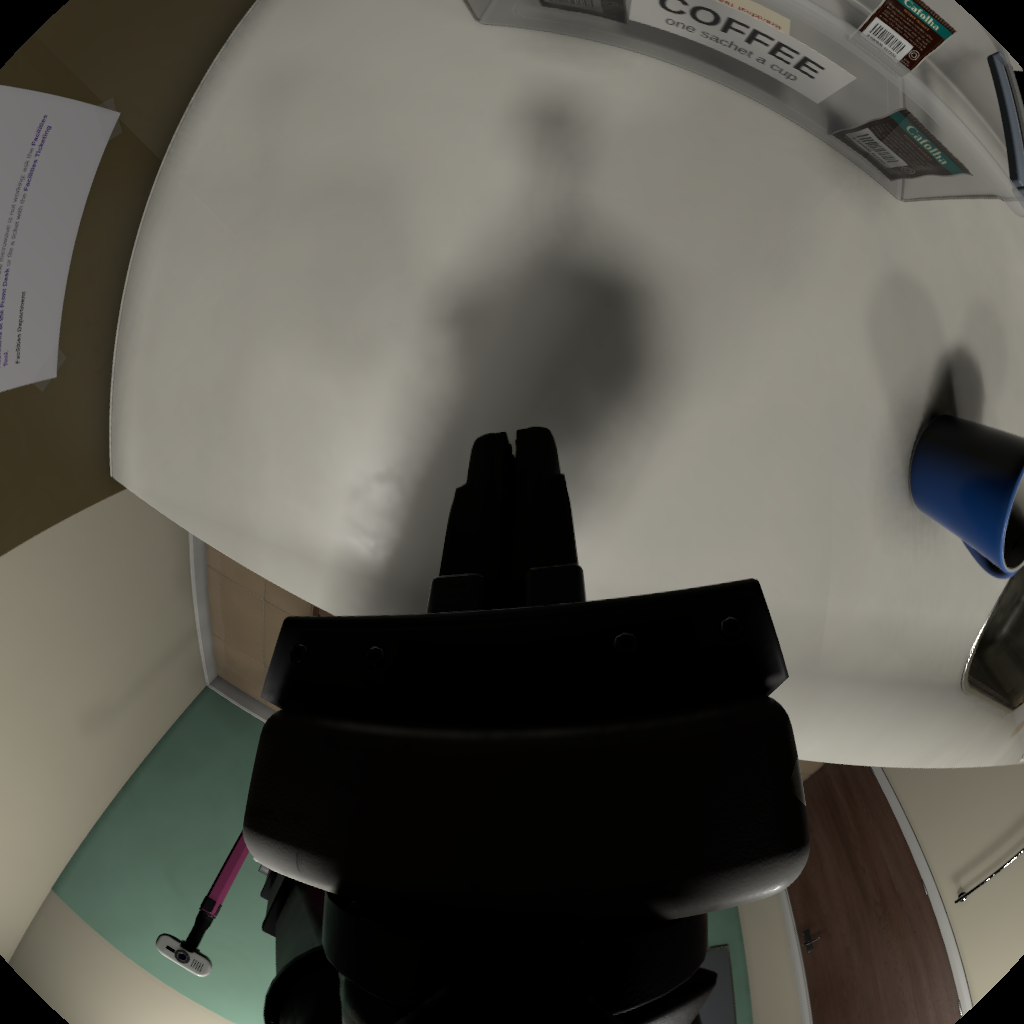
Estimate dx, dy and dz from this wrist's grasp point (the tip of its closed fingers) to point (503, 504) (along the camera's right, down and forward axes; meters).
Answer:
(-0.005, 0.010, -0.038)

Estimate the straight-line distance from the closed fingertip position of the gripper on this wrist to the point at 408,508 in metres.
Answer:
0.124

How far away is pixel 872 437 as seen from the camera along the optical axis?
185 mm

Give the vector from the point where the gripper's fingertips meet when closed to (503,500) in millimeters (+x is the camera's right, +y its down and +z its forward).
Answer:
(-5, 9, -37)

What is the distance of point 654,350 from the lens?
0.189 meters

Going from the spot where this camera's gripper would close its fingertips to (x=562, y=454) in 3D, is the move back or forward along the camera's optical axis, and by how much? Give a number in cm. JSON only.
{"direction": "forward", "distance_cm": 8.4}

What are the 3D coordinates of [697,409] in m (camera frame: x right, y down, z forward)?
(0.099, -0.054, 0.197)

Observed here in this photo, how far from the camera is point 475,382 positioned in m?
0.205

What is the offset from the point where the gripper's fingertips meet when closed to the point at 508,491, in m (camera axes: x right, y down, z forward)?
(-0.004, 0.006, -0.030)

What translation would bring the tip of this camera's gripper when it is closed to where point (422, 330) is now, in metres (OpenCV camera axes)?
(-0.051, -0.084, 0.067)

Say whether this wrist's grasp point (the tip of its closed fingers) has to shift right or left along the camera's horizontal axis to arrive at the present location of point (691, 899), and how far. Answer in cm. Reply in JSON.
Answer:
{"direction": "right", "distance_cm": 1.9}

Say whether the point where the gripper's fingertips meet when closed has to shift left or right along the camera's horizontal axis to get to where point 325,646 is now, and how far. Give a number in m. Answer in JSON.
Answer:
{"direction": "left", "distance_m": 0.039}

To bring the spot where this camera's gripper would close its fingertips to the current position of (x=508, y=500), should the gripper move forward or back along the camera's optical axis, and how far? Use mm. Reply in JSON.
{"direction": "back", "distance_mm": 32}

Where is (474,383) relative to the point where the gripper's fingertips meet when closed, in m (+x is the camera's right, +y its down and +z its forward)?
(-0.023, -0.056, 0.075)

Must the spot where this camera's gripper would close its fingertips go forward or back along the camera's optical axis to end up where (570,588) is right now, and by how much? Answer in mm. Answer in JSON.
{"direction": "back", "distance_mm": 56}

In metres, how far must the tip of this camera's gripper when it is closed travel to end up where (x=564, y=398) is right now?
0.090

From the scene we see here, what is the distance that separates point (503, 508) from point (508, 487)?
0.034 feet

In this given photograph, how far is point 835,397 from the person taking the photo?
18.1 cm
